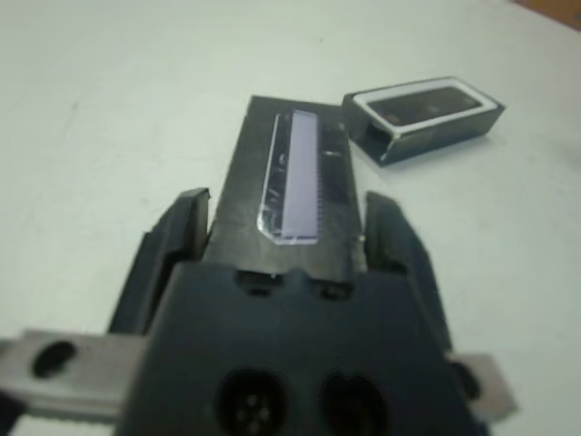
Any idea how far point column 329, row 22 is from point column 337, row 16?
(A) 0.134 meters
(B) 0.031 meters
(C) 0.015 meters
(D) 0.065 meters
(B) 0.031 meters
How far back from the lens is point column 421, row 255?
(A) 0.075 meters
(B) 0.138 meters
(A) 0.075 meters
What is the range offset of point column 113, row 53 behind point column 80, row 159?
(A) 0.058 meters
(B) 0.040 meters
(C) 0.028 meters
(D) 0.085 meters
(D) 0.085 meters
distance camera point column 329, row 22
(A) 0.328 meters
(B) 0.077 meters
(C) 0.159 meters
(A) 0.328 meters
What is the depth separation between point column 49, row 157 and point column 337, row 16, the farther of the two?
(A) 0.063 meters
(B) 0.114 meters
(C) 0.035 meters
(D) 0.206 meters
(D) 0.206 meters
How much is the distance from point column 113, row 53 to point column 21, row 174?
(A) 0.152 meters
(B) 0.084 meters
(A) 0.152 meters
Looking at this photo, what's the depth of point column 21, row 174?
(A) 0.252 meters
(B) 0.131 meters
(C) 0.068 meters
(B) 0.131 meters
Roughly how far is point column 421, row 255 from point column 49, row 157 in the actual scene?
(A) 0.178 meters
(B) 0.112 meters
(A) 0.178 meters
